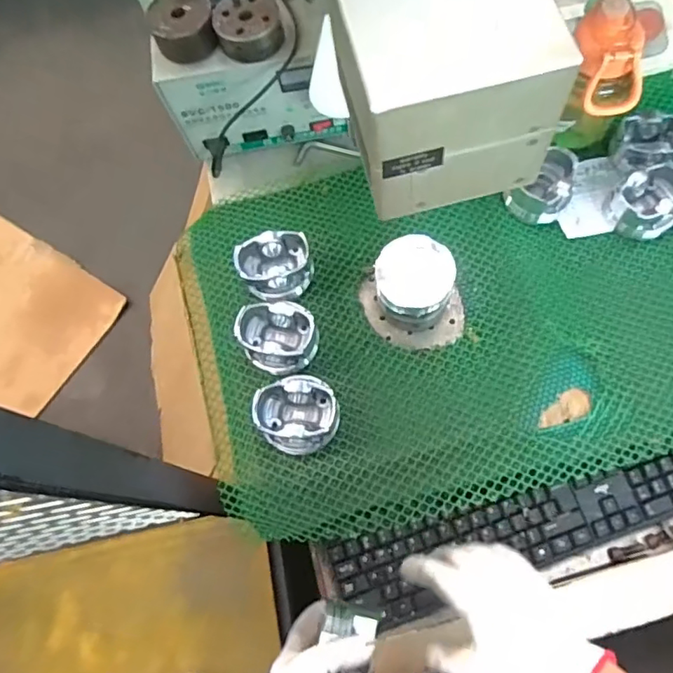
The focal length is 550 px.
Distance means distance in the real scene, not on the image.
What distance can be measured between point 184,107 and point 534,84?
51.4 cm

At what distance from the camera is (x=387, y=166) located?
27.2cm

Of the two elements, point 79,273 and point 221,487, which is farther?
point 79,273

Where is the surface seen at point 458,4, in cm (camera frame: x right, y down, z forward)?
(5.7, -15.6, 25.0)

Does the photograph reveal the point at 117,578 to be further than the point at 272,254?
Yes

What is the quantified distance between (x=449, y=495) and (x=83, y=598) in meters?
0.866

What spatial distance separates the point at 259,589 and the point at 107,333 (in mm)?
812

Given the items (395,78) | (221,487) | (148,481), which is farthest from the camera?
(221,487)

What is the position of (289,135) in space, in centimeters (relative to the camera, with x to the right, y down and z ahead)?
(-5.9, -25.9, 70.4)

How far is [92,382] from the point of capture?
1509 millimetres

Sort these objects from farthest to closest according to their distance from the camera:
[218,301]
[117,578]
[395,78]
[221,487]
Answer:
[117,578] → [218,301] → [221,487] → [395,78]

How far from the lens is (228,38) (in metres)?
0.567

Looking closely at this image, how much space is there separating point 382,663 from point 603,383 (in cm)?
37.0

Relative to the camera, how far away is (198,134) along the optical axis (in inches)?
27.15

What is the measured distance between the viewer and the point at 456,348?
593 millimetres

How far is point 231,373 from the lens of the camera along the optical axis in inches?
24.57

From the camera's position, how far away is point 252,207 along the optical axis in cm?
70.0

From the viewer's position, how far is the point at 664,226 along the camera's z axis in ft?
1.990

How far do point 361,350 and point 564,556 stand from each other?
12.70 inches

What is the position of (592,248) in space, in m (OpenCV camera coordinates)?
(0.301, -0.103, 0.625)

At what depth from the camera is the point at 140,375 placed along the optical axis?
1.628 m

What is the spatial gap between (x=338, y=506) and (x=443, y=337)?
0.211m
